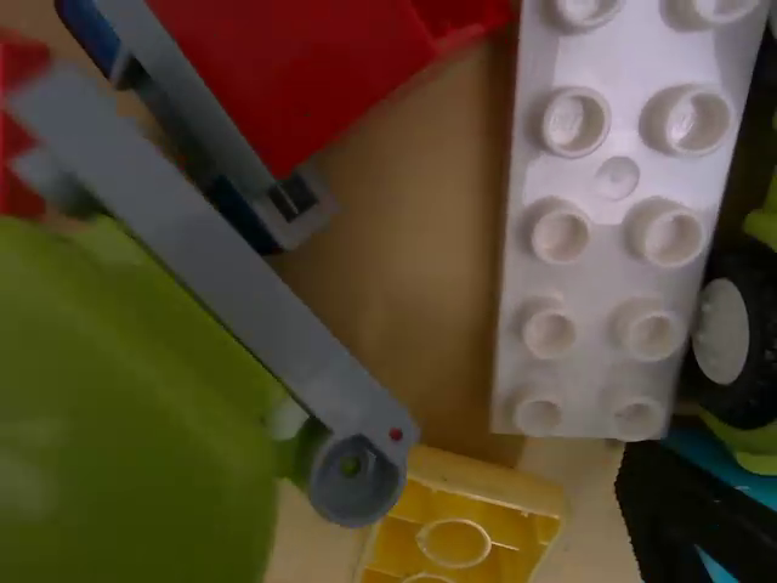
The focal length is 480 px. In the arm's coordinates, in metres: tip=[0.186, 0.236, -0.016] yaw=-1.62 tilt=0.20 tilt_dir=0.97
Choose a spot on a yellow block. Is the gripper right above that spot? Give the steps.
Yellow block: pixel (466, 516)
Going straight down, the gripper lands at: (401, 468)
Offset right in the picture ≈ 0.014 m
Offset up in the picture ≈ -0.005 m
Picture right, in the arm's axes = (cos(yaw), sin(yaw)) = (cos(-1.62), sin(-1.62)) = (-0.049, -0.999)
Picture up, in the arm's axes = (-sin(yaw), cos(yaw)) = (0.999, -0.049)
Move = offset right × picture right + offset up × picture up = 0.014 × (-0.049, -0.999) + (-0.005) × (0.999, -0.049) = (-0.006, -0.014) m
Goal = tip + move = (0.186, 0.236) + (-0.006, -0.014) = (0.180, 0.222) m
Distance to move = √((-0.006)² + (-0.014)²) = 0.015 m
Lined up (within 0.02 m)? 0.015 < 0.02, so yes
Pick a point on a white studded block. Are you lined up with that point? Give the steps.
White studded block: pixel (607, 231)
Going straight down, the gripper lands at: (401, 468)
Offset right in the picture ≈ 0.034 m
Offset up in the picture ≈ 0.049 m
Picture right, in the arm's axes = (cos(yaw), sin(yaw)) = (cos(-1.62), sin(-1.62)) = (-0.049, -0.999)
Picture up, in the arm's axes = (-sin(yaw), cos(yaw)) = (0.999, -0.049)
Move = offset right × picture right + offset up × picture up = 0.034 × (-0.049, -0.999) + 0.049 × (0.999, -0.049) = (0.047, -0.036) m
Goal = tip + move = (0.186, 0.236) + (0.047, -0.036) = (0.233, 0.200) m
Distance to move = √(0.047² + (-0.036)²) = 0.059 m
Lined up (within 0.02 m)? 0.059 ≥ 0.02, so no
